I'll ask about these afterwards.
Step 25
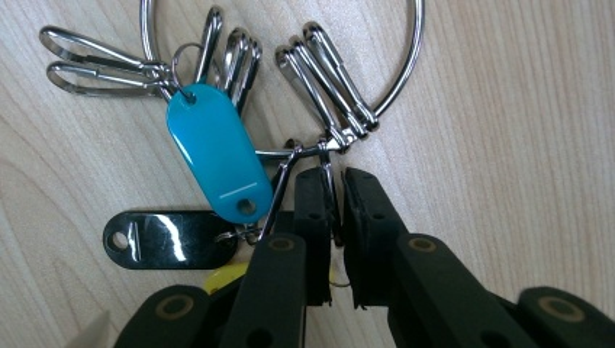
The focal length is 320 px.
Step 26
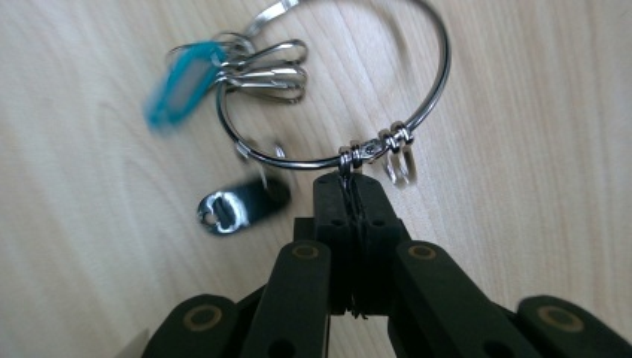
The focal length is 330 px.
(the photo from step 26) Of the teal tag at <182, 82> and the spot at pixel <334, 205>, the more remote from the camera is the teal tag at <182, 82>.
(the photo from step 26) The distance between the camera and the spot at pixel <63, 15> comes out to six inches.
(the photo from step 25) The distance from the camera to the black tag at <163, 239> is four inches.
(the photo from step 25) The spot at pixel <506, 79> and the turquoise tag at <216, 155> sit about four inches from each other.
